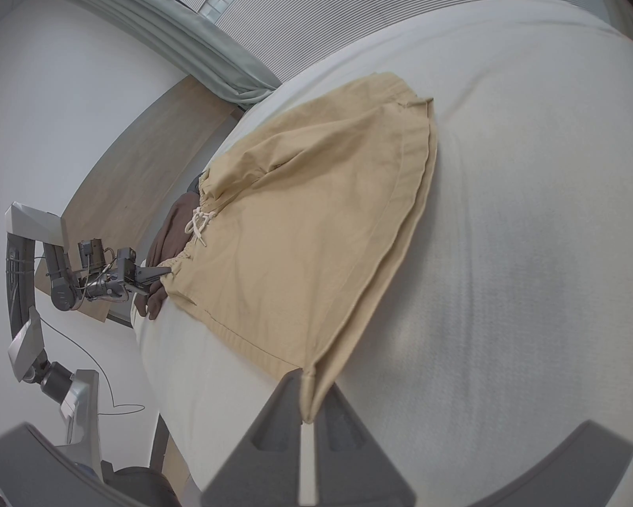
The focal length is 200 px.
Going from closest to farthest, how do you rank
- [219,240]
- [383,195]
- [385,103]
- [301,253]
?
[383,195] → [301,253] → [385,103] → [219,240]

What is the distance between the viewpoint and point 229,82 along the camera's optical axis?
952 mm

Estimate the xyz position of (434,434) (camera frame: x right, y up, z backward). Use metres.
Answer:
(0.056, -0.082, -0.066)

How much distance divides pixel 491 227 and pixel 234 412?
0.232 metres

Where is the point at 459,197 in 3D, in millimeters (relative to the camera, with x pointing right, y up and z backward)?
(93, 37, -116)

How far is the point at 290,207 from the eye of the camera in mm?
208

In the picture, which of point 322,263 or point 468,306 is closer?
point 468,306

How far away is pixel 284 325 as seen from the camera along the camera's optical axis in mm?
143

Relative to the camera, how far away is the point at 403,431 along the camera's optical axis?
0.074m

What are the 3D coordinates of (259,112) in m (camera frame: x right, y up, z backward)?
(-0.254, 0.658, -0.818)

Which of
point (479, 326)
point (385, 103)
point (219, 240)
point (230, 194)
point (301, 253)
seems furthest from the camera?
point (230, 194)

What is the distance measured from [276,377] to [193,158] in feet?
3.981

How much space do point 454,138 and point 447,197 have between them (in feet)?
0.213

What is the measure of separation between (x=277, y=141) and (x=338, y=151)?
10.5 cm

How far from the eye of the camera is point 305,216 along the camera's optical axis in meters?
0.187

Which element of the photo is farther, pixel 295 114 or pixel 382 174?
pixel 295 114

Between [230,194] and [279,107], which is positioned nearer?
[230,194]

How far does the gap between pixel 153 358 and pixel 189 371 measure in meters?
0.206

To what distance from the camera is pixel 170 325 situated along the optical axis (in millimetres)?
309

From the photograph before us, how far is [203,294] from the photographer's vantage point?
233 millimetres

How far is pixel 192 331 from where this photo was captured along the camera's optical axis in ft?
0.805

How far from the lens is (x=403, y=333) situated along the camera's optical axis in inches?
3.98

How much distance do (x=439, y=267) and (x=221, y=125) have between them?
4.646 feet
